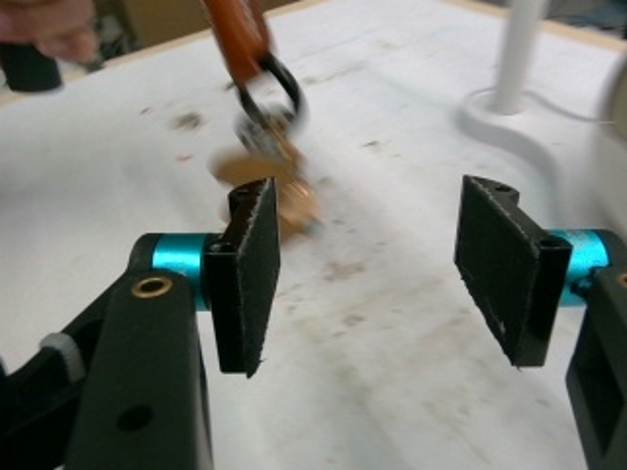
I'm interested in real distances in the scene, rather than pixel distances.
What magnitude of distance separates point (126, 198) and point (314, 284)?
153mm

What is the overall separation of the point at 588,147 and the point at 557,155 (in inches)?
0.82

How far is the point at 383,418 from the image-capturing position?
0.16m

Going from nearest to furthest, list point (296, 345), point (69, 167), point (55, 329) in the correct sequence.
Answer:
1. point (296, 345)
2. point (55, 329)
3. point (69, 167)

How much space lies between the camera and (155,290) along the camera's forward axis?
0.254 ft

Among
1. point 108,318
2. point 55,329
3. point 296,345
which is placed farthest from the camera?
point 55,329

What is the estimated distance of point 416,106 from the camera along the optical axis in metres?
0.33

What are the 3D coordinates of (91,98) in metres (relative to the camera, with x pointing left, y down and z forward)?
(0.210, -0.129, 0.413)

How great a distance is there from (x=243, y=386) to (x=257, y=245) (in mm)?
108

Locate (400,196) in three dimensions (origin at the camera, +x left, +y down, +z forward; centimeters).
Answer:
(-5.3, -2.3, 25.4)

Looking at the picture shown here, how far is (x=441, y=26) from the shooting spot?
43.9 cm

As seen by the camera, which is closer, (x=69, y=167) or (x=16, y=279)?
(x=16, y=279)

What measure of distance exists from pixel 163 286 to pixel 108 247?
20.3 centimetres

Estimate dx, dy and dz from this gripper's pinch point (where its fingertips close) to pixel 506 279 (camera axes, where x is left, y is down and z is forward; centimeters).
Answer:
(-2.5, 0.3, -2.6)

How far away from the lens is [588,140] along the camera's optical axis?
24.8cm

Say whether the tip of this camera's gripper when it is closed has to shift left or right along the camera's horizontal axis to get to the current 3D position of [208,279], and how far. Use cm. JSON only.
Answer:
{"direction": "left", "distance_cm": 3.4}

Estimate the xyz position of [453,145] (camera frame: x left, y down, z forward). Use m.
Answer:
(-0.095, -0.060, 0.284)

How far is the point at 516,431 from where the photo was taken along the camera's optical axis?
6.00 inches

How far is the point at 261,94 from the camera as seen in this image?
0.37m

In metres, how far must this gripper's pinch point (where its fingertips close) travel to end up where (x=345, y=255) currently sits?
0.11

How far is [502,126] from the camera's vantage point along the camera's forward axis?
27.0cm

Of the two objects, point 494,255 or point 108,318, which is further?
point 494,255

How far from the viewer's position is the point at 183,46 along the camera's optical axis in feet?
1.60

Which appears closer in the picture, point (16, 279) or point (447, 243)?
point (447, 243)

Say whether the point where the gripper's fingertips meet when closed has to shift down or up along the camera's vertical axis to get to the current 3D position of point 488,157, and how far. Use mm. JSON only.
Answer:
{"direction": "up", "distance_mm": 57}

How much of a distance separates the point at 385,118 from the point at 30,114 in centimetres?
32.9

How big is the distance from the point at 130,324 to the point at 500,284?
71 millimetres
